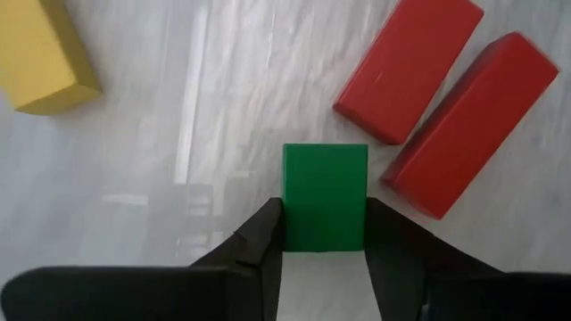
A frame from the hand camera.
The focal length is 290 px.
<question>At what distance from the camera does the small green block at (325, 196) appear? Round it.</question>
<answer>Maybe 10 cm.</answer>
<question>Distance of the yellow block at (40, 53) from the lens? Round it.</question>
<answer>Roughly 10 cm.</answer>
<question>Can you tell if pixel (245, 153) is closer to the camera than pixel (335, 198)? Return a boolean.</question>
<answer>false</answer>
<question>Give me the range from the camera to pixel (259, 60). Round it.</question>
<answer>The depth is 12 cm.</answer>
<question>Could you estimate how far pixel (52, 47) is from the camera? Round it.</question>
<answer>Roughly 10 cm from the viewpoint.</answer>
